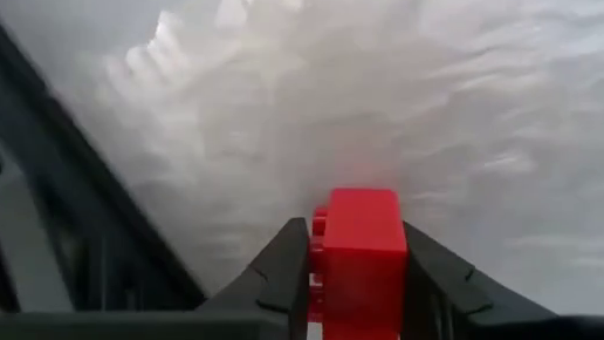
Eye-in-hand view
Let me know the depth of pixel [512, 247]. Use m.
around 0.113 m
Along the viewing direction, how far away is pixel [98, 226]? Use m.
around 0.108 m
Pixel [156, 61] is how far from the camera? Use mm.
around 102 mm
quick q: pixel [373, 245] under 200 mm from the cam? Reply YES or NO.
YES
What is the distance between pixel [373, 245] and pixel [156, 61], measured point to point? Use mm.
around 74 mm
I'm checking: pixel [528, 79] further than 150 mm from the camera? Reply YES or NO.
NO
